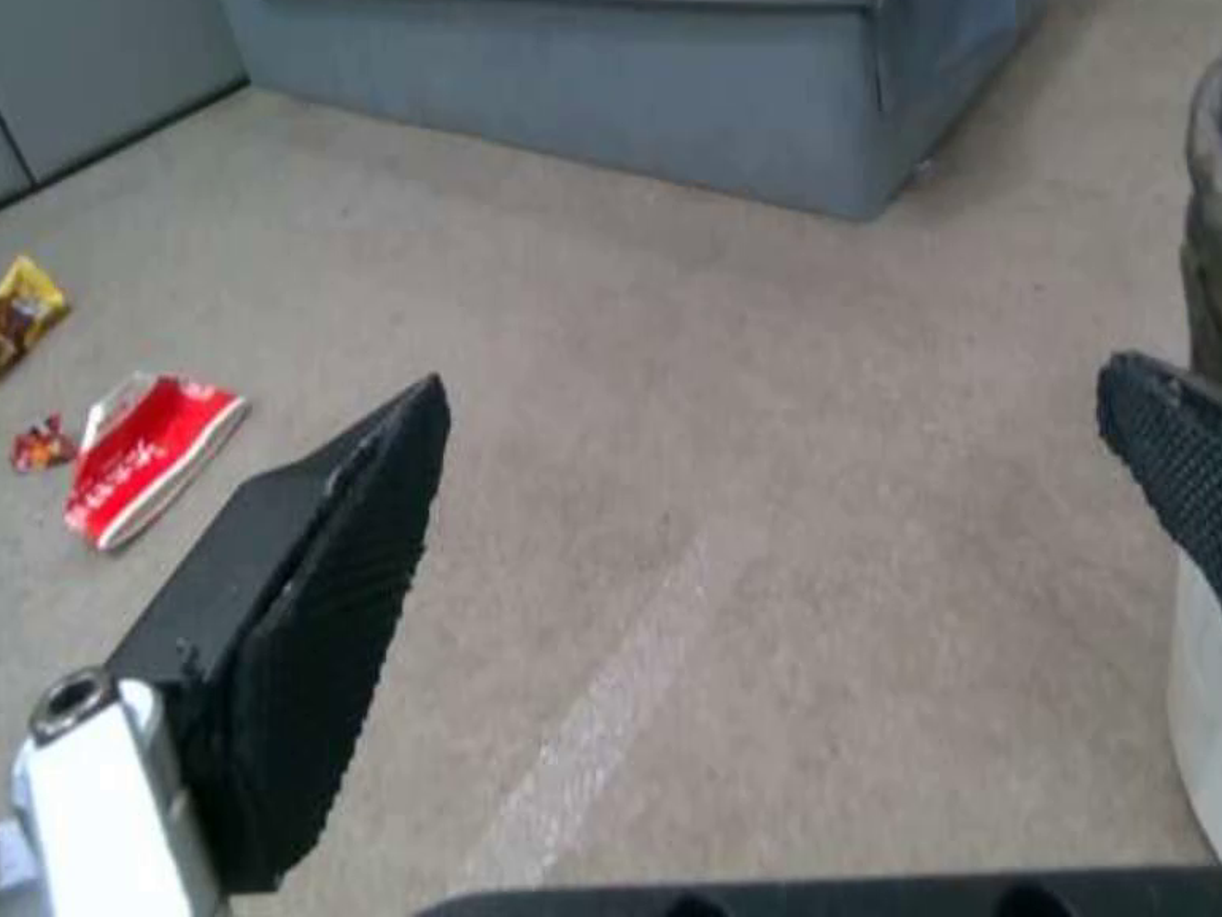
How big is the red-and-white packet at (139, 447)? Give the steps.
Real size ≈ 10.9 cm
Edge pixels: (92, 406), (183, 486)
Size in pixels = √((183 - 92)² + (486 - 406)²) = 121 px
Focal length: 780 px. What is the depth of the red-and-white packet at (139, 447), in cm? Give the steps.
Depth = focal length · real size / size in pixels = 780 · 10.9 / 121 = 70.3 cm
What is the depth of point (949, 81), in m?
0.861
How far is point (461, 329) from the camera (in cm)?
77.6
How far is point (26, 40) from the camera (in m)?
1.268
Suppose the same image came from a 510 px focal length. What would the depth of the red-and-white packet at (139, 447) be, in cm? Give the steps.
Depth = focal length · real size / size in pixels = 510 · 10.9 / 121 = 45.9 cm
